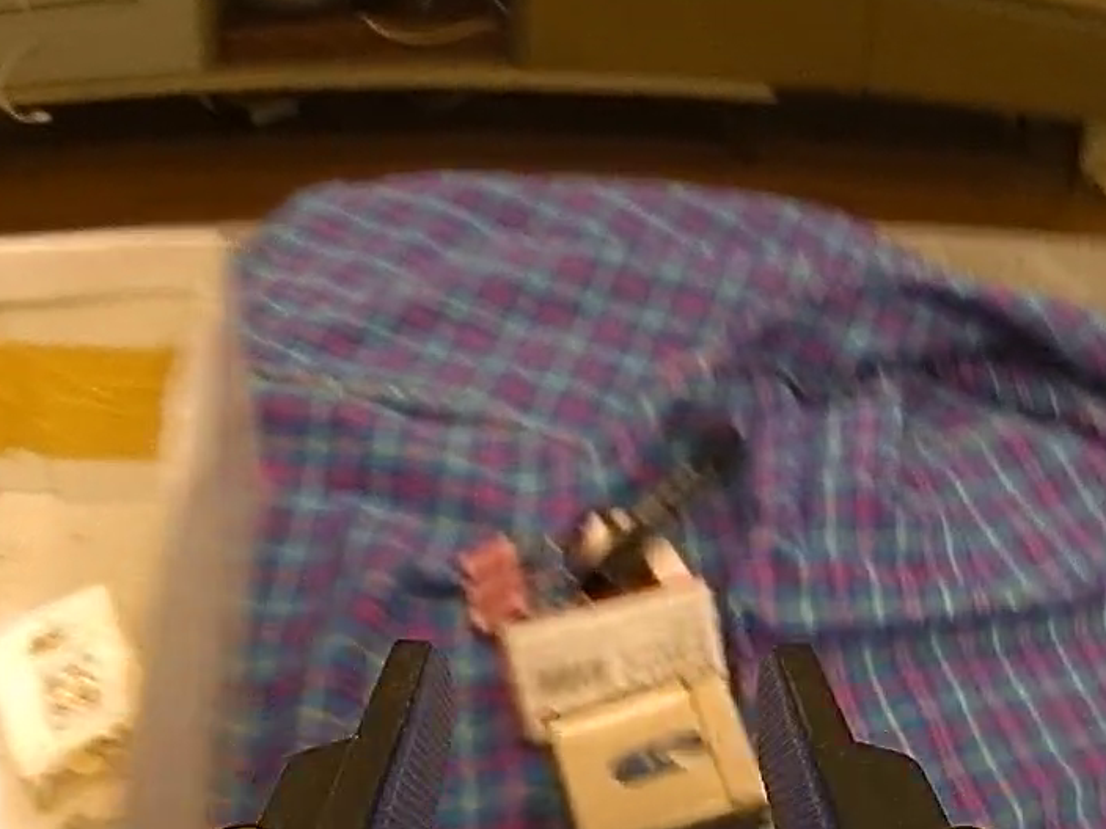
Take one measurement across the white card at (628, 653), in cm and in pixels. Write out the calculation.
Actual size ≈ 6.9 cm
Edge pixels: (513, 688), (719, 626)
Size in pixels = √((719 − 513)² + (688 − 626)²) = 215 px
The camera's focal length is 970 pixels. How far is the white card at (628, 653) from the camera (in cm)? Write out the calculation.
Distance from the camera = focal length × actual size ÷ size in pixels = 970 × 6.9 ÷ 215 = 31.1 cm
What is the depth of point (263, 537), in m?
0.357
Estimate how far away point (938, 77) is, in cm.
153.4
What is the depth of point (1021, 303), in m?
0.429
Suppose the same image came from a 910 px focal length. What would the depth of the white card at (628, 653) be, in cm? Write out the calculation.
Distance from the camera = focal length × actual size ÷ size in pixels = 910 × 6.9 ÷ 215 = 29.2 cm
